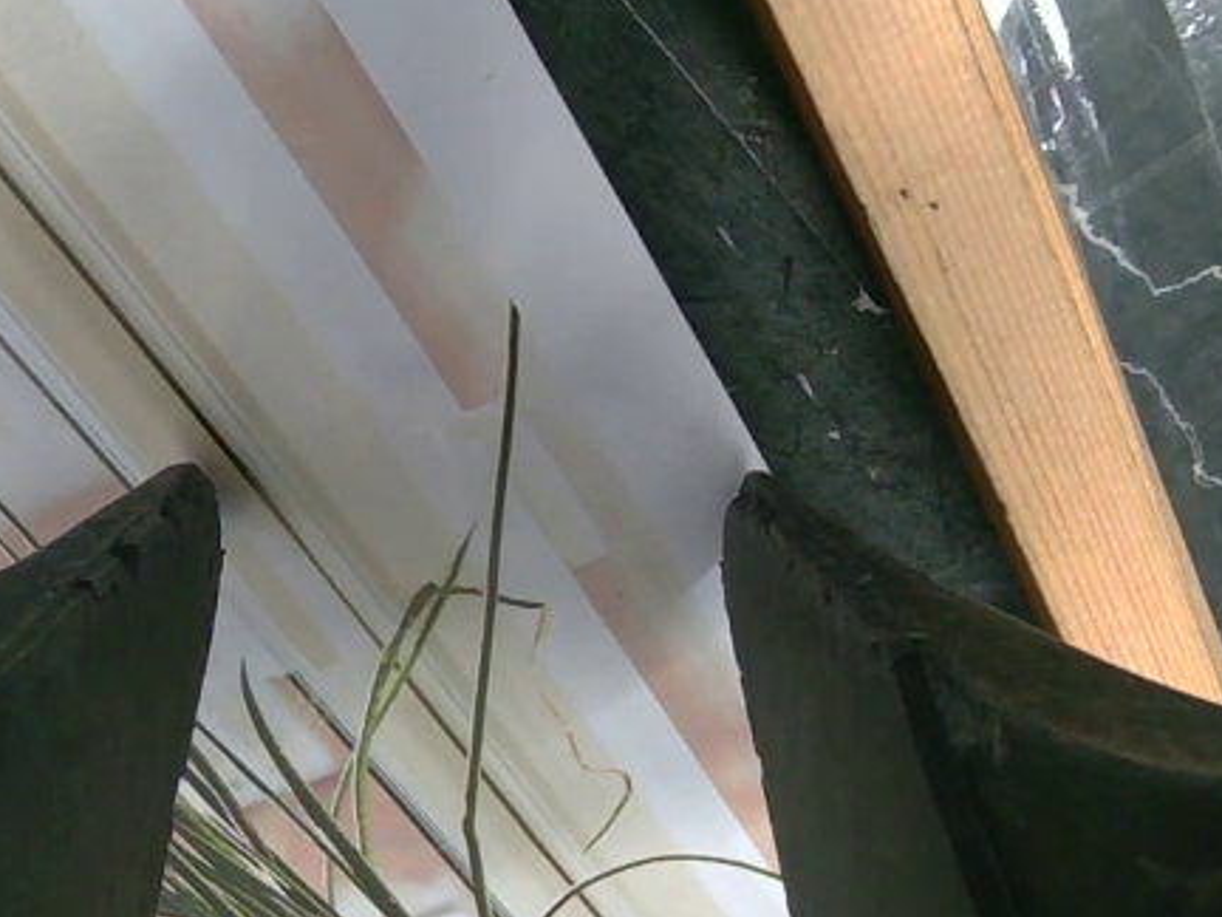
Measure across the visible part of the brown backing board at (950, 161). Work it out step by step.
True span ≈ 2.0 cm
Edges: (852, 208), (1026, 127)
Span in the image = √((1026 - 852)² + (208 - 127)²) = 192 px
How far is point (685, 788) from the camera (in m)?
0.18
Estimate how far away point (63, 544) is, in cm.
11.4
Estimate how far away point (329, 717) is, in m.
0.17
